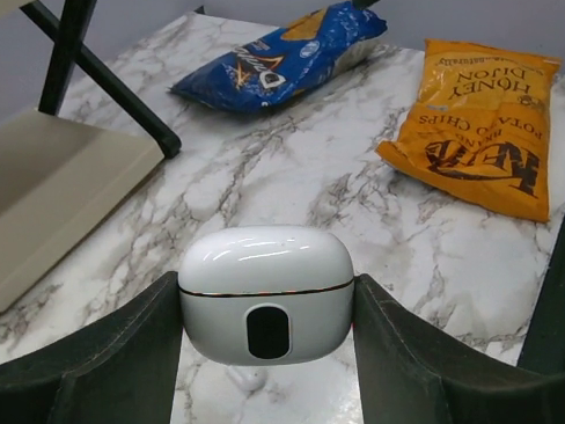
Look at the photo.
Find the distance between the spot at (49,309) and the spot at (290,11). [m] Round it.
I'd say 0.65 metres.

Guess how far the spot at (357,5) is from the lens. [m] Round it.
0.11 metres from the camera.

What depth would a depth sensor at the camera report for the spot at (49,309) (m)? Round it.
Roughly 0.40 metres.

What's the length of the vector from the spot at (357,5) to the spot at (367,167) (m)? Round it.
About 0.40 metres.

